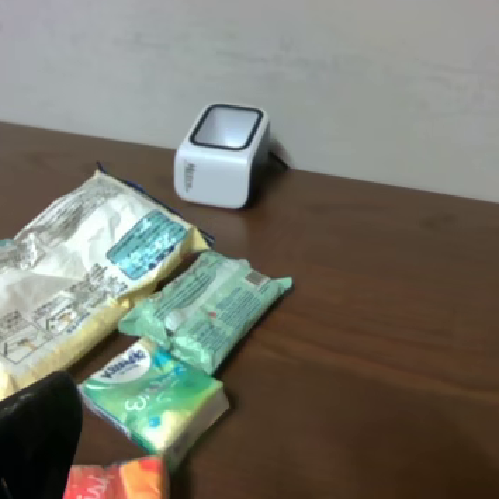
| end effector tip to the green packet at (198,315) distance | 23.5 cm |
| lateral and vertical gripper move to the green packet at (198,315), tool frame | left 7.3 cm; down 10.6 cm |
